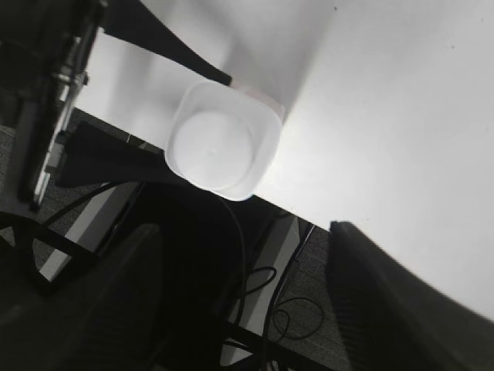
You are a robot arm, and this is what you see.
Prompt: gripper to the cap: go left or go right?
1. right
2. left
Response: 2

